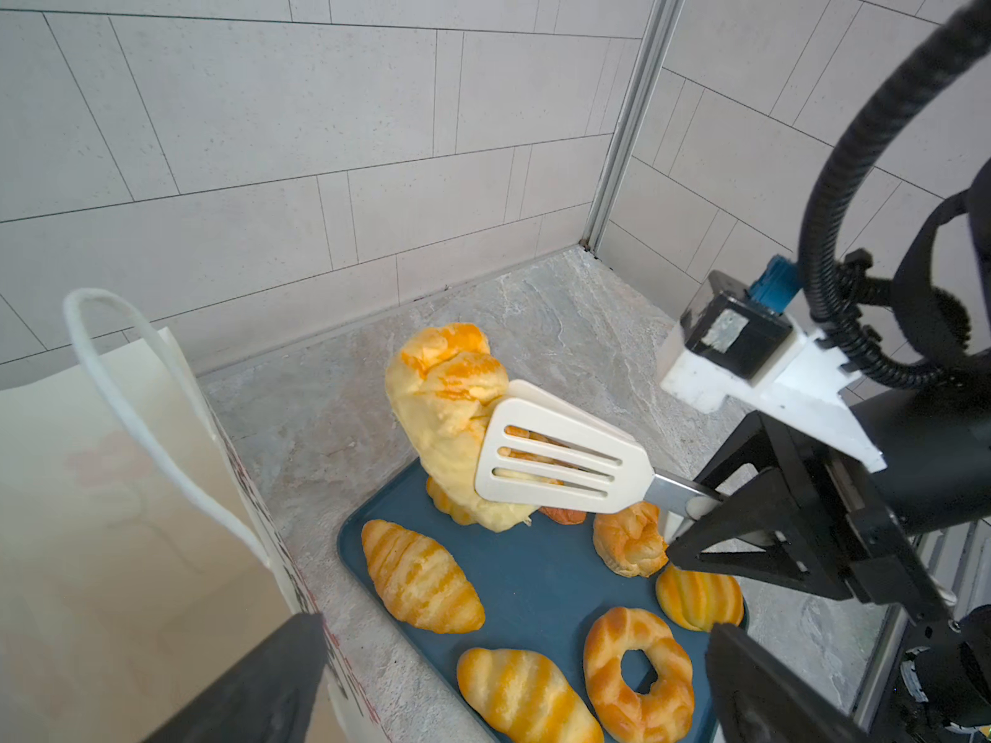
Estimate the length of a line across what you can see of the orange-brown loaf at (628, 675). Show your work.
Actual size ≈ 10.2 cm
Opposite edges: (585, 675), (692, 675)
Size in the image = 692 − 585 = 107 px
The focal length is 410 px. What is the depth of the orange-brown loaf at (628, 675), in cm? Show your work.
Depth = focal length × actual size ÷ size in the image = 410 × 10.2 ÷ 107 = 39.1 cm
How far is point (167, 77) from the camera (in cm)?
35.9
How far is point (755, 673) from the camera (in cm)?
7.4
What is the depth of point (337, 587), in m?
0.399
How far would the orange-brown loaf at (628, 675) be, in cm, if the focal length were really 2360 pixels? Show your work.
Depth = focal length × actual size ÷ size in the image = 2360 × 10.2 ÷ 107 = 225.0 cm
